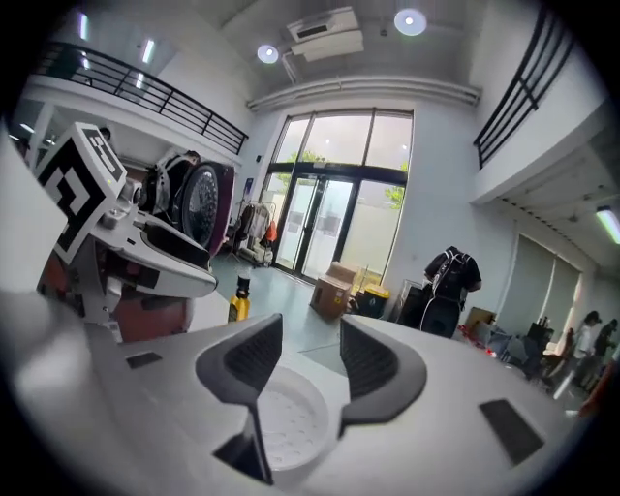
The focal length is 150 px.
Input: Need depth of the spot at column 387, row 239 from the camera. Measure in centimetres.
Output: approx. 256.2cm
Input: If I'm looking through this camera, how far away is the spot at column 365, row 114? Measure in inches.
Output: approx. 107.7in
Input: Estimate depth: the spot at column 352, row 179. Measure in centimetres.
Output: approx. 290.3cm
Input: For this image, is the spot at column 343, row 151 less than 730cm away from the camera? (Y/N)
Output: Y
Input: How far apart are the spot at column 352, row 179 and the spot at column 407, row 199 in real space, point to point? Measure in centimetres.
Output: approx. 121.1cm
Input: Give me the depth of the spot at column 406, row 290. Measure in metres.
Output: approx. 1.608m
